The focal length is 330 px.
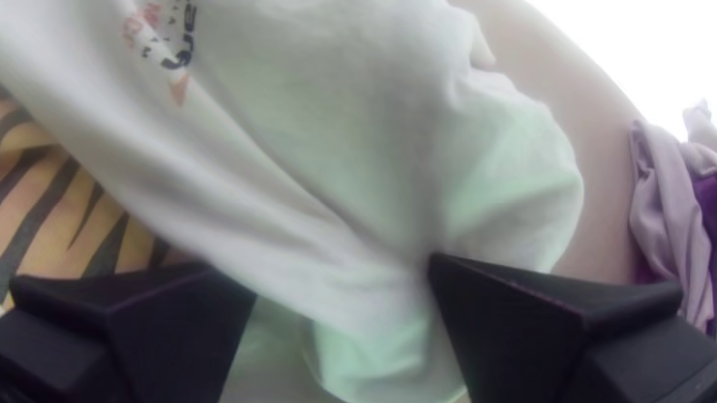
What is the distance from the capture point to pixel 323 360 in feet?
0.32

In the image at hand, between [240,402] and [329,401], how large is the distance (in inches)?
1.28

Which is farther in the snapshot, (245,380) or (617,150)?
(617,150)

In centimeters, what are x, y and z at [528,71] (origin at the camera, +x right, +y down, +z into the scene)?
(10.6, -7.9, 17.5)

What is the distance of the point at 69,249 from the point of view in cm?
9.5

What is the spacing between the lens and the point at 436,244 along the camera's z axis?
10.9 cm

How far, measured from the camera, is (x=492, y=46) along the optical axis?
170mm

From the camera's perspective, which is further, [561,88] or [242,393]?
[561,88]

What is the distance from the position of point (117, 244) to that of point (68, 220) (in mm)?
29

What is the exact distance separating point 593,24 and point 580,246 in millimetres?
227

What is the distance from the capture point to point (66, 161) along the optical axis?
0.10m

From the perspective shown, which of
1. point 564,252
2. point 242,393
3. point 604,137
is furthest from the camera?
point 604,137

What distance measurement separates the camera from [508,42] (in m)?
0.18

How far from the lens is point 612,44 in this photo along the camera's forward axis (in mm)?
228

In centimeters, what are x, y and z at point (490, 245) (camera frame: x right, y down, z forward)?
(4.6, 1.6, 11.0)

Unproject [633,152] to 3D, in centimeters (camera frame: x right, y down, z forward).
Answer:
(21.5, -3.3, 19.2)

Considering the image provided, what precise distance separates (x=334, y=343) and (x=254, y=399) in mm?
41

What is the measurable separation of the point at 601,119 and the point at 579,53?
0.06 metres

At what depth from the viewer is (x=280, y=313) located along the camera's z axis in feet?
0.35

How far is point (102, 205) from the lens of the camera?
3.95 inches

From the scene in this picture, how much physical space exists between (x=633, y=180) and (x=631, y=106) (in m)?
0.08

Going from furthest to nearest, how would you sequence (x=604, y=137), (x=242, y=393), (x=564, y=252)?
1. (x=604, y=137)
2. (x=564, y=252)
3. (x=242, y=393)

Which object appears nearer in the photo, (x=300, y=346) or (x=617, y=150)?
(x=300, y=346)
